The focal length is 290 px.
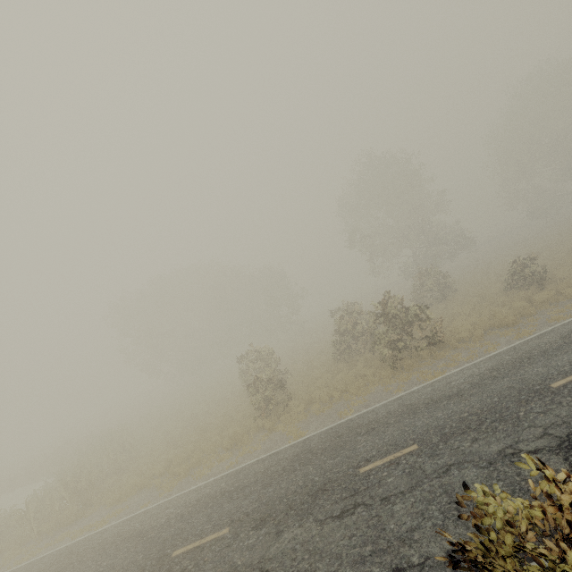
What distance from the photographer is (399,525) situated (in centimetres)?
598

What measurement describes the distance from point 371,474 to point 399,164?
34073 mm

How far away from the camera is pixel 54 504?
14.6 m

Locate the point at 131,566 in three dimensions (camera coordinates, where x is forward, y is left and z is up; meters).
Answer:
(8.45, 4.56, -8.28)

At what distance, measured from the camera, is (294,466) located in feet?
32.1

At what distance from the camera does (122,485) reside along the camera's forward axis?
15.3m

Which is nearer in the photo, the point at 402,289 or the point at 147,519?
the point at 147,519

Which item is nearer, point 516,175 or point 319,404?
point 319,404

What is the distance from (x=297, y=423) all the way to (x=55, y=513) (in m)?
13.3

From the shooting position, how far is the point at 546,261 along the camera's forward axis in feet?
68.1

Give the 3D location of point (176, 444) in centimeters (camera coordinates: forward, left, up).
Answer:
(1862, 713, -1033)

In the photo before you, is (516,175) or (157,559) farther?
(516,175)

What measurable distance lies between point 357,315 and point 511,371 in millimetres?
10235

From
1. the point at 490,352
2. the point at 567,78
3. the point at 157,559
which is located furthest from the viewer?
the point at 567,78

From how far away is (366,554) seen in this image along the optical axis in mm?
5711

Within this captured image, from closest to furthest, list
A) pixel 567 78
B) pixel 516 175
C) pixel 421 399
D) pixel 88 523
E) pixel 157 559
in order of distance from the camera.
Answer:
1. pixel 157 559
2. pixel 421 399
3. pixel 88 523
4. pixel 567 78
5. pixel 516 175

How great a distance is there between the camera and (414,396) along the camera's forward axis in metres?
10.9
